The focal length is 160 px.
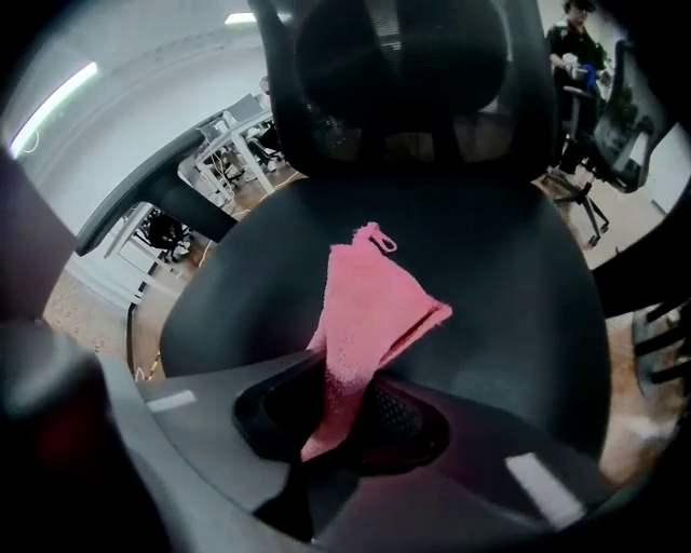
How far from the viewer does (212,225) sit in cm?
21.5

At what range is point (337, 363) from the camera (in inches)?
3.36

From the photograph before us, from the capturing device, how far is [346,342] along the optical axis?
0.291ft

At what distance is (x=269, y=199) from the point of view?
265 mm

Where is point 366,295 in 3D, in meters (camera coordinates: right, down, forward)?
(0.012, 0.013, 0.094)

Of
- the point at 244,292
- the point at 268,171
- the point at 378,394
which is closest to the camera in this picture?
the point at 378,394

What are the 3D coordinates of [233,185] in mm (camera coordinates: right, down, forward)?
(-1811, -1420, 2097)

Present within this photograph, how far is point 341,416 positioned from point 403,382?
45mm

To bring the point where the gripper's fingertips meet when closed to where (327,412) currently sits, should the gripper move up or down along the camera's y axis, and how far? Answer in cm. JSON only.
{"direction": "down", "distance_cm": 3.2}

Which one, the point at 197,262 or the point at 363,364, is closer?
the point at 363,364

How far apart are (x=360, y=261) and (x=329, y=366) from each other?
65 millimetres

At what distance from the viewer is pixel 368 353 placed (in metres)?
0.09

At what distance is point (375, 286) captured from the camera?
9.4 cm

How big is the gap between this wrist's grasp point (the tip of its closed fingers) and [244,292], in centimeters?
11.2

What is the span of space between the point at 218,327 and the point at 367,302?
0.493ft

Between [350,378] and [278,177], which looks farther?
[278,177]

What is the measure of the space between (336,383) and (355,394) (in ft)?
0.04

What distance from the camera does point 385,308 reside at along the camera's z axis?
9.3 cm

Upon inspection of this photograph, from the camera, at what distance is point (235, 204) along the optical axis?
166.0cm

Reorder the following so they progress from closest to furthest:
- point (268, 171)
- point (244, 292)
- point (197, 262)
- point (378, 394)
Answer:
point (378, 394), point (244, 292), point (197, 262), point (268, 171)

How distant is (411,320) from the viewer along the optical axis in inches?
3.65

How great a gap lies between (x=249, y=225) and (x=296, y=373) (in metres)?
0.24

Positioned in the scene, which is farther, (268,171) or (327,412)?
(268,171)

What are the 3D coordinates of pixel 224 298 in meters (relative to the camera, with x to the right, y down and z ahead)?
(-0.134, 0.027, 0.151)

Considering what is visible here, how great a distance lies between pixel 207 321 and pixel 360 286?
0.557 feet

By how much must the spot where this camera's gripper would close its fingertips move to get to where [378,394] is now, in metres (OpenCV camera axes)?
(0.024, 0.012, -0.032)

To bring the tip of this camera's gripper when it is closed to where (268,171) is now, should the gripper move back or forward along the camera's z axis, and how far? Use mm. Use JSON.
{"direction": "forward", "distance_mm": 1776}
